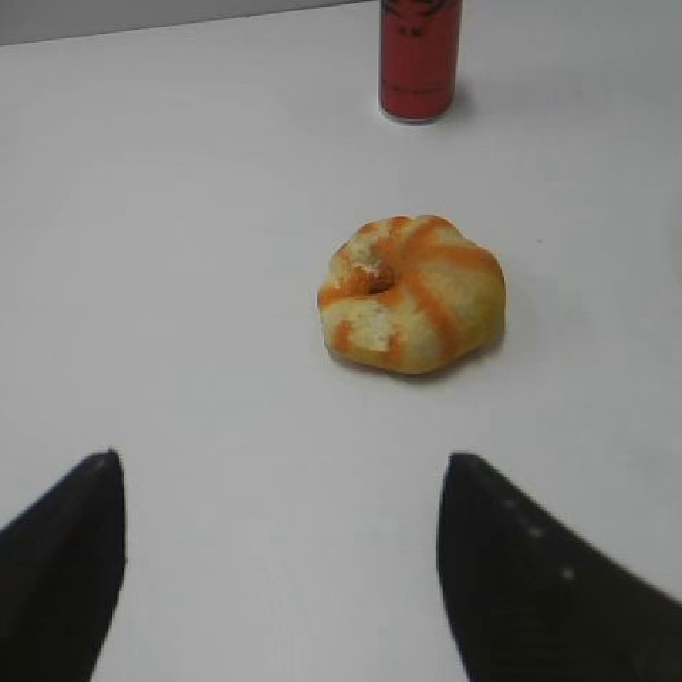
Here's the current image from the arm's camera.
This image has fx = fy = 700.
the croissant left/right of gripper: right
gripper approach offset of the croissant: 21.9 centimeters
